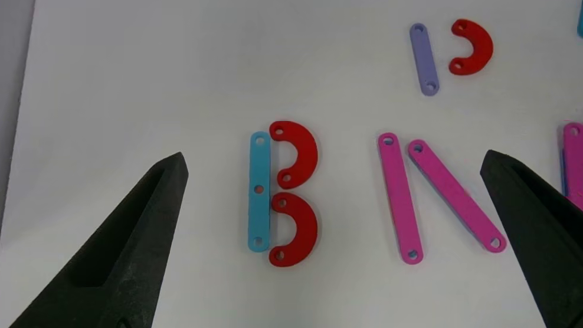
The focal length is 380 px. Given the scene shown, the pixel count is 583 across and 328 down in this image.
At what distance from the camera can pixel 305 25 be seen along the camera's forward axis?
45.2cm

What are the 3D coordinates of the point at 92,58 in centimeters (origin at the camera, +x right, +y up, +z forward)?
(-23.4, 12.4, 46.3)

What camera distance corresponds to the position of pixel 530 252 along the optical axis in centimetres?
9.5

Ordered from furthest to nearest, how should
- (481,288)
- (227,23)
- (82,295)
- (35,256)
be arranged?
(227,23) > (35,256) > (481,288) > (82,295)

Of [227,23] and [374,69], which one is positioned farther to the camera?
[227,23]

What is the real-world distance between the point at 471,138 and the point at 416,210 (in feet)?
0.319

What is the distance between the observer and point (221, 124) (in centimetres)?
41.5

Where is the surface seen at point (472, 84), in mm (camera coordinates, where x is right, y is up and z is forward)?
(196, 86, 404)

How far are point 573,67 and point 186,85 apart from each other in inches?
16.82

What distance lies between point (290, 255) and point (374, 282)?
0.271ft

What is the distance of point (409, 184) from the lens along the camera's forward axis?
373 millimetres

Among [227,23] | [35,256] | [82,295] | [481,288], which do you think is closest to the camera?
[82,295]

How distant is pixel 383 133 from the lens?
1.259ft

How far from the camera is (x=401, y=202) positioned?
0.357 m

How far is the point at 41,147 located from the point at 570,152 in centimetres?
54.9

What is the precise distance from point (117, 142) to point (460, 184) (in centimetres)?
35.8

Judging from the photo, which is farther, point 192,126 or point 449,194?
point 192,126

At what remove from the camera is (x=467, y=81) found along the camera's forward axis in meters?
0.406

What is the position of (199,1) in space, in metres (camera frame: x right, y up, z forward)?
(-0.113, 0.200, 0.481)

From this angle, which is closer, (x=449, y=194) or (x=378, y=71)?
(x=449, y=194)

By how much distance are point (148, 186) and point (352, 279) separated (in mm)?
280

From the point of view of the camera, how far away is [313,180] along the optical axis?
1.258 feet

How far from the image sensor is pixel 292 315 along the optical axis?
341 mm
